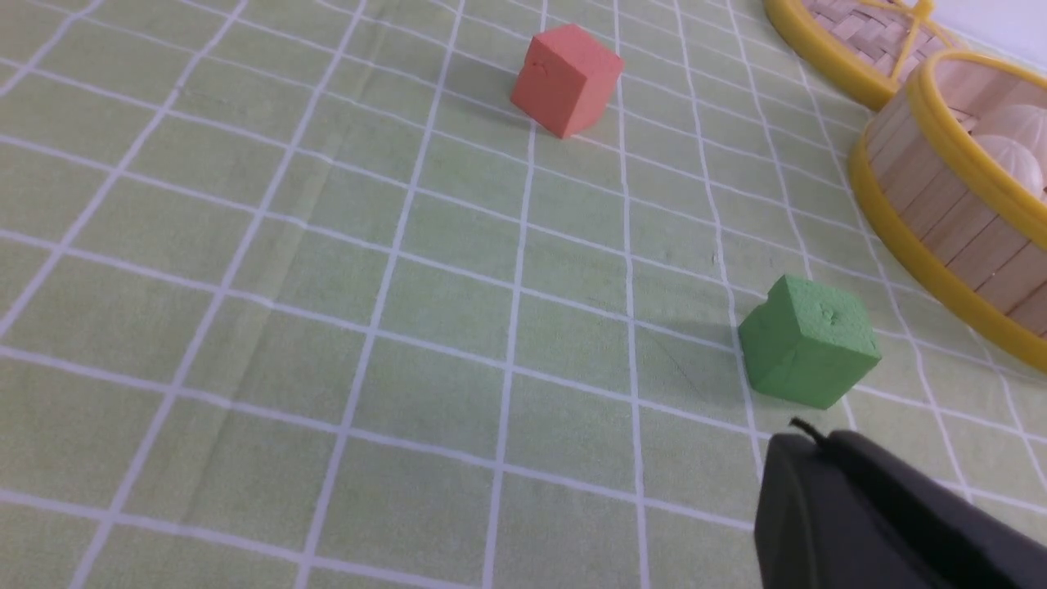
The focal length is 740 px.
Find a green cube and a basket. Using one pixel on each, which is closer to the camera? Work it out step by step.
Green cube: at (808, 352), depth ≈ 27.3 cm
Basket: at (940, 213), depth ≈ 37.6 cm
Comparison: 27.3 < 37.6
Closer to the camera: green cube
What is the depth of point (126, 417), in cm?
20.0
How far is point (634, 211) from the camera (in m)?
0.341
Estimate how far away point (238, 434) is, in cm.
20.8
